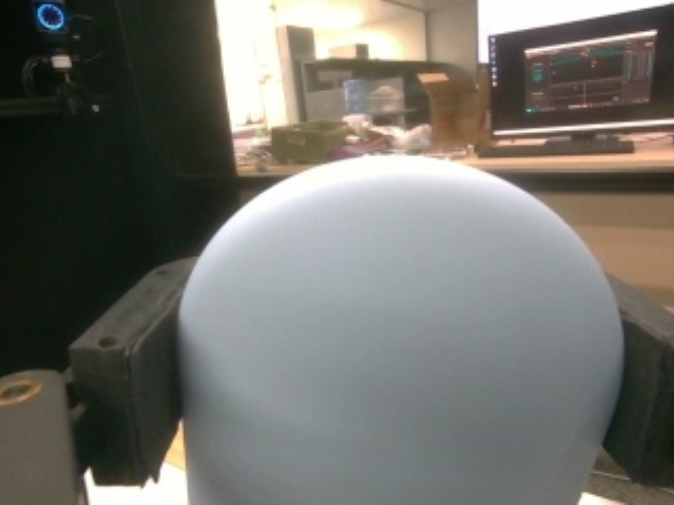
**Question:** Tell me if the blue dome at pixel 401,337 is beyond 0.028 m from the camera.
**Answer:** Yes

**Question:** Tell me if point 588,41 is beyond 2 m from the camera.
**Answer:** No

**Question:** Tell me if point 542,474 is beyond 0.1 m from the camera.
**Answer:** No

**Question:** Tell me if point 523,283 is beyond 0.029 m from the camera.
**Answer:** Yes

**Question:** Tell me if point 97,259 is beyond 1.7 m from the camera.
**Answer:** No

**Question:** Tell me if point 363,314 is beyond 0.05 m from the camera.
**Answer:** Yes

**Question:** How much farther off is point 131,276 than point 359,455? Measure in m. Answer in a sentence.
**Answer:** The offset in depth of point 131,276 relative to point 359,455 is 1.260 m.

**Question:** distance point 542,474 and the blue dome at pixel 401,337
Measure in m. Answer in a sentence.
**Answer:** The 3D distance between point 542,474 and the blue dome at pixel 401,337 comes to 0.032 m.

